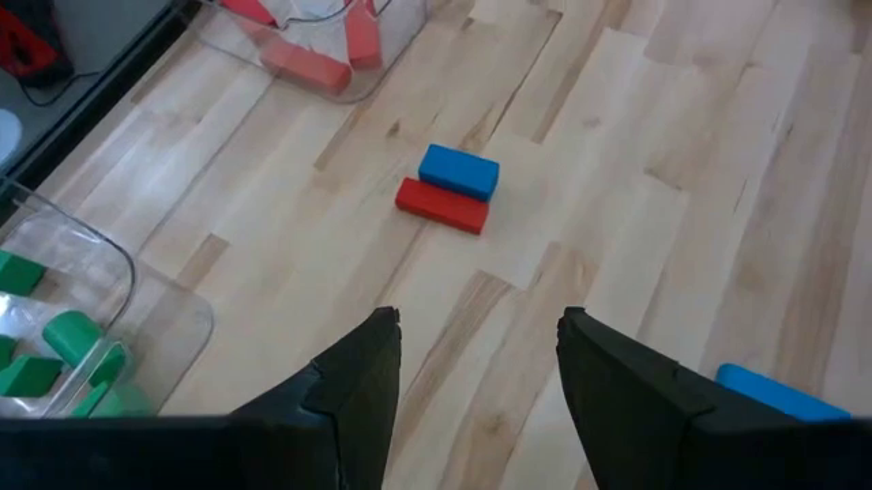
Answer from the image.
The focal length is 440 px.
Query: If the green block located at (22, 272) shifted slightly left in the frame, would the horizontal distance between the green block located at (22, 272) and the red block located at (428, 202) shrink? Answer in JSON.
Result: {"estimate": "no"}
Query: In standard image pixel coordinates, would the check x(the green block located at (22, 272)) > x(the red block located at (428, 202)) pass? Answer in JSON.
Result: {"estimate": "no"}
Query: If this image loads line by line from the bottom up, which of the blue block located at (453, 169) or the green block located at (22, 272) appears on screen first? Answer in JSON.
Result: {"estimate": "the green block"}
